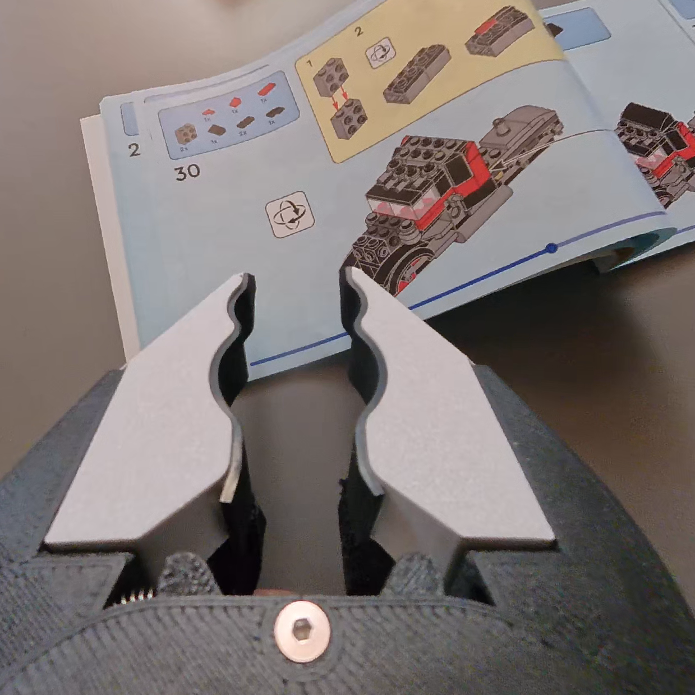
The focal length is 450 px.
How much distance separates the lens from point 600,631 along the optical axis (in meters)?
0.059

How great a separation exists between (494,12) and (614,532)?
0.170 m

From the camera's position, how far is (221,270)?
6.32 inches

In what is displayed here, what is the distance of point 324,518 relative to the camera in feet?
0.474

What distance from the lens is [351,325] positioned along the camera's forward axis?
0.425ft

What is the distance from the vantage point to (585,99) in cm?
15.8

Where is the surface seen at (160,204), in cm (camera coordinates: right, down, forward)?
(-7.3, -5.5, 16.5)

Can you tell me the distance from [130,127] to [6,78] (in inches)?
2.39

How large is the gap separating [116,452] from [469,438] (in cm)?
6.1

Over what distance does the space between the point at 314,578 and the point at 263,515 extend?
2.4 cm

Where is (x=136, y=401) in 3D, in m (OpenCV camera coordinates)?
(-0.041, 0.010, 0.083)

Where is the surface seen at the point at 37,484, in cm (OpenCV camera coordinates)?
(-4.9, 2.2, 6.7)

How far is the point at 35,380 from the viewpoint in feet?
0.467

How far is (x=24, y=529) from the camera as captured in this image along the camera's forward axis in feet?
0.201

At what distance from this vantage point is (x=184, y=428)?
0.079 m

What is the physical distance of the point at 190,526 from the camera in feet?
0.216

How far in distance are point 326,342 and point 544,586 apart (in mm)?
105
